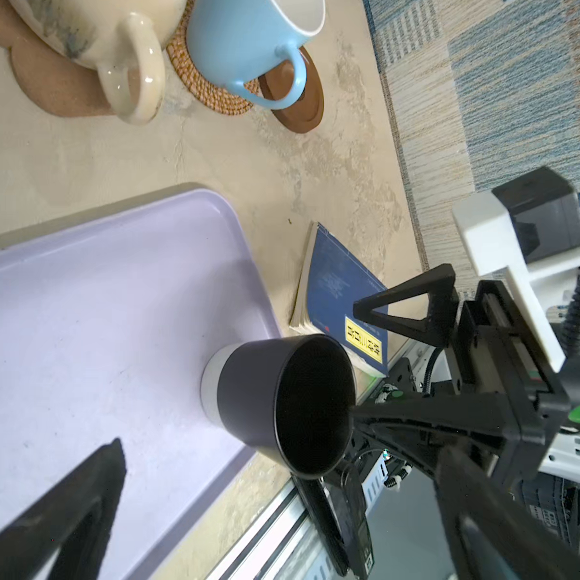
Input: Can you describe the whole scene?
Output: A light purple tray rests on a beige, stone-patterned tabletop, with a dark cup with a pale base at its edge and a blue book nearby. Two more mugs, one cream and one light blue, sit near coasters at the top. Black robotic gripper parts are on the right and along the bottom, and a blue and cream woven rug is visible beyond the table.
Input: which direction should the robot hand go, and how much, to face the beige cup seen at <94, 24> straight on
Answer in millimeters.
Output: Jog 97 millimetres left and 125 millimetres up.
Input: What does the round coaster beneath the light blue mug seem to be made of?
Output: Woven natural fibre, such as rattan
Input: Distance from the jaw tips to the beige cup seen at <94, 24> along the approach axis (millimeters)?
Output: I'd say 156 millimetres.
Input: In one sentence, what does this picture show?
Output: It shows a robot's workspace on a table, with a tray, several mugs, a book and black gripper parts in view.
